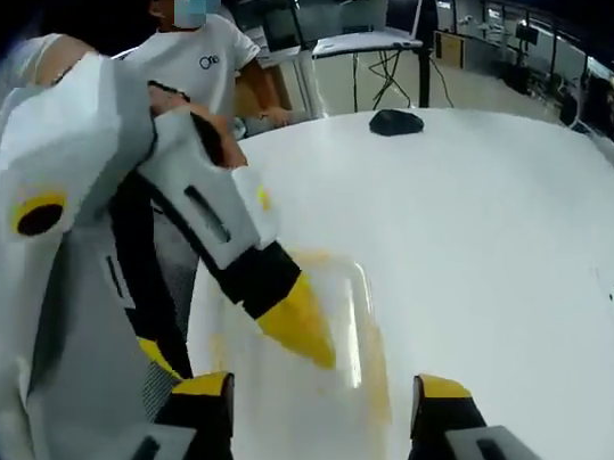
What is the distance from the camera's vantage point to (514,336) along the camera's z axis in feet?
0.502

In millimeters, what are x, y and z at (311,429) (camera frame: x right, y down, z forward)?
(2, 171, 154)

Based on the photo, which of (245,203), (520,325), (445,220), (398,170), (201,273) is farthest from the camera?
(398,170)

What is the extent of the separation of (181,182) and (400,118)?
0.417 metres

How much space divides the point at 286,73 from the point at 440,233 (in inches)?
73.35

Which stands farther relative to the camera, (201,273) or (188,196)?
(201,273)

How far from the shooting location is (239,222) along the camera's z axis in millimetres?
81

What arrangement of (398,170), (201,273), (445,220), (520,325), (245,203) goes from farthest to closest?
1. (398,170)
2. (201,273)
3. (445,220)
4. (520,325)
5. (245,203)

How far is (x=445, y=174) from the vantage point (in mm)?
306

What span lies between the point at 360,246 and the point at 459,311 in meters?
0.128

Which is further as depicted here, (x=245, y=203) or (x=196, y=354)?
(x=196, y=354)

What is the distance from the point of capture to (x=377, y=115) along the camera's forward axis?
39.6 cm

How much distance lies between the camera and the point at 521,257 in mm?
200

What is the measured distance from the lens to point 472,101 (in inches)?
77.32

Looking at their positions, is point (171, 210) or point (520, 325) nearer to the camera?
point (171, 210)

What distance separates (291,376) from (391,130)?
406mm

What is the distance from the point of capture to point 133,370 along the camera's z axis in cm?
18.7

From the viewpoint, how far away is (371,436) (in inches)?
5.47

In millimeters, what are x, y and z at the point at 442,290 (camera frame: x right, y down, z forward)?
(135, 58, 207)

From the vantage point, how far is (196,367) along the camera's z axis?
8.42 inches

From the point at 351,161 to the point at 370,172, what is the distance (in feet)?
0.139

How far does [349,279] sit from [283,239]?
0.098 meters

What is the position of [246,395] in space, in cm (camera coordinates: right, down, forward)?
(-6.1, 15.7, 18.5)
